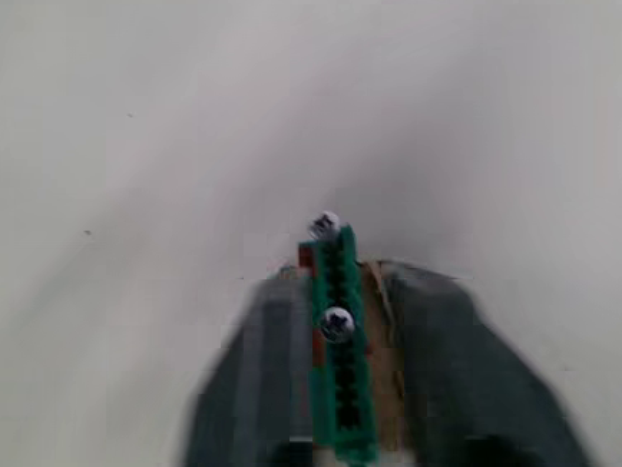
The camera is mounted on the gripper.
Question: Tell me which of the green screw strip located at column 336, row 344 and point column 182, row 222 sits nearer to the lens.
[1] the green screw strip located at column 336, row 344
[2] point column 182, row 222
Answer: [1] the green screw strip located at column 336, row 344

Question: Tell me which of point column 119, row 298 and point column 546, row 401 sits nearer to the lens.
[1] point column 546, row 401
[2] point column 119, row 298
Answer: [1] point column 546, row 401

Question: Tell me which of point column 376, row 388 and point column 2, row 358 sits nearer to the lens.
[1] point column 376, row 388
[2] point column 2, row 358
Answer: [1] point column 376, row 388

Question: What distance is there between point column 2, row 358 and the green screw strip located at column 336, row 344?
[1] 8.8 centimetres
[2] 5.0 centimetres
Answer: [1] 8.8 centimetres

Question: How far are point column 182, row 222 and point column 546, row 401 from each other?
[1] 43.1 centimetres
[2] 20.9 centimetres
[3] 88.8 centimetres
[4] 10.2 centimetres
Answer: [4] 10.2 centimetres

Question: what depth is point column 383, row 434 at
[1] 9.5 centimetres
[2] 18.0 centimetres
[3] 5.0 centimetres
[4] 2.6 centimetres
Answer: [1] 9.5 centimetres

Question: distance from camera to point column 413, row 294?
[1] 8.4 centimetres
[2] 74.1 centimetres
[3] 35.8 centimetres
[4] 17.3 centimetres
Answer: [1] 8.4 centimetres

